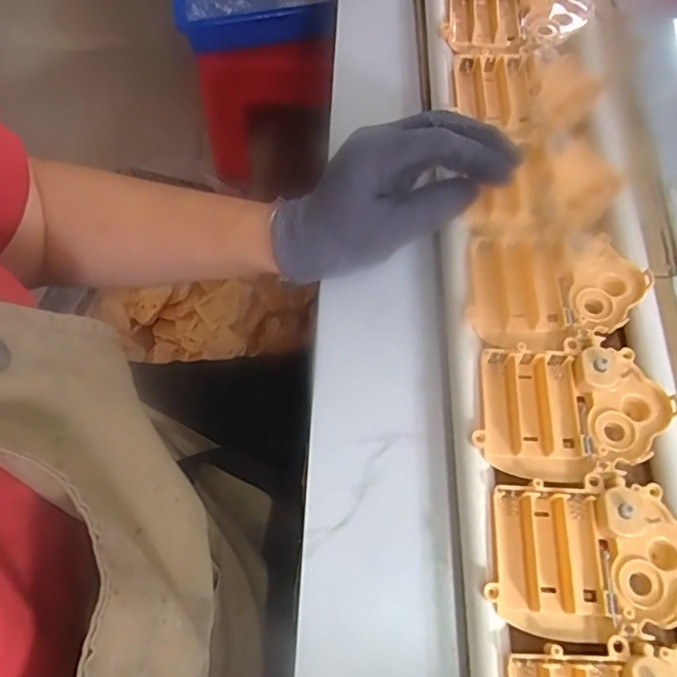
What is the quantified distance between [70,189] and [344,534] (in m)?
0.269

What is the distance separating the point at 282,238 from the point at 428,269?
89 millimetres

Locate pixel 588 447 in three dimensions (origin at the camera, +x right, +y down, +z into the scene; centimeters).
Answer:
(12.9, 5.6, 29.6)

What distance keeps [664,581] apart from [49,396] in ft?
0.939

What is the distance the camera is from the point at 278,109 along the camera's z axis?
2.868 feet

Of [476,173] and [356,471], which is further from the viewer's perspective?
[356,471]

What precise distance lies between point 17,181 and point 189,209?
3.67 inches

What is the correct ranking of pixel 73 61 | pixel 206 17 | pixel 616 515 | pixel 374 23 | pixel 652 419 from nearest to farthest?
pixel 616 515 < pixel 652 419 < pixel 374 23 < pixel 206 17 < pixel 73 61

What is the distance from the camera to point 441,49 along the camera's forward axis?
408 mm

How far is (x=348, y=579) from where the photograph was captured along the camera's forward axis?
12.15 inches

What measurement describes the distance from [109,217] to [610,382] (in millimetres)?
309

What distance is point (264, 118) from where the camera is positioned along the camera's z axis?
0.900 meters

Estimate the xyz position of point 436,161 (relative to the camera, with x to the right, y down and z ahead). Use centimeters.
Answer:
(5.1, -9.2, 29.6)

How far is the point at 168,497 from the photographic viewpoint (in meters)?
0.255

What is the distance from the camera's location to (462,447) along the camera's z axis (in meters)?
0.308

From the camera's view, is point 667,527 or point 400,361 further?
point 400,361

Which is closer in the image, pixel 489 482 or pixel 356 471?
pixel 489 482

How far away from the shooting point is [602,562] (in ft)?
0.921

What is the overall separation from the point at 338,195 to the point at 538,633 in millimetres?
239

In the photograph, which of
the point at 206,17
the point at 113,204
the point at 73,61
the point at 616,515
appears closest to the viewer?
the point at 616,515

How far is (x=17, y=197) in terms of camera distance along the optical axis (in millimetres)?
322

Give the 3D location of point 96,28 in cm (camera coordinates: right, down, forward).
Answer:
(-67.2, -86.4, 160.0)

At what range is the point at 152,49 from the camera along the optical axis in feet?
5.011
